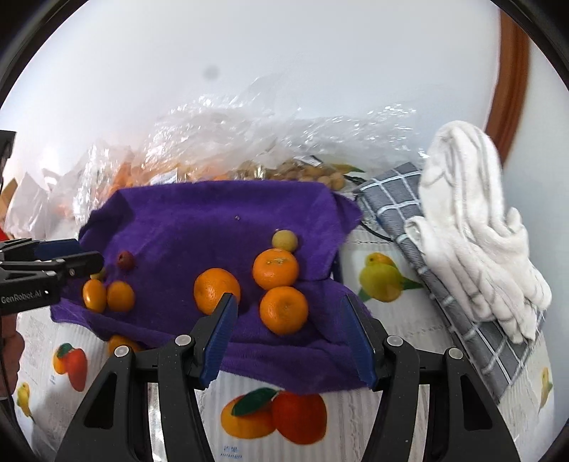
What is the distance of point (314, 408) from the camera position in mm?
135

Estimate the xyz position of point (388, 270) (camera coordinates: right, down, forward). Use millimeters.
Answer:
(111, 32, 225)

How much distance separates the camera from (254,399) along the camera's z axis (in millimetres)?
139

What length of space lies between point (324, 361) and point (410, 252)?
14.7cm

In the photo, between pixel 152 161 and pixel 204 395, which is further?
pixel 152 161

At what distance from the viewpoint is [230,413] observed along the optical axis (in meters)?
0.130

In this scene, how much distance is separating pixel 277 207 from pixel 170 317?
18.0cm

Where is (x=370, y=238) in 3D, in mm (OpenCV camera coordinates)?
(100, -4, 258)

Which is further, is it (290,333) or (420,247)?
(420,247)

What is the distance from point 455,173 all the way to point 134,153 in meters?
0.491

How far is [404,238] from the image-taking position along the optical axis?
0.215 metres

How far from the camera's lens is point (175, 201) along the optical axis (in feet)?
0.911

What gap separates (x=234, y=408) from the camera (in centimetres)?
13.3

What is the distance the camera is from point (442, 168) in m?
0.238

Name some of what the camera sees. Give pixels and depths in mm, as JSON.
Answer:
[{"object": "small yellow fruit", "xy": [285, 240], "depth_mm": 217}, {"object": "grey checked cloth", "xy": [437, 288], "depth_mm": 179}, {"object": "tablecloth", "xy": [384, 277], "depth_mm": 219}, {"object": "white towel", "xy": [477, 227], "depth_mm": 159}]

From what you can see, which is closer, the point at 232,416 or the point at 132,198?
the point at 232,416

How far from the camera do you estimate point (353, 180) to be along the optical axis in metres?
0.324

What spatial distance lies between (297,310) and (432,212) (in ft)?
0.636
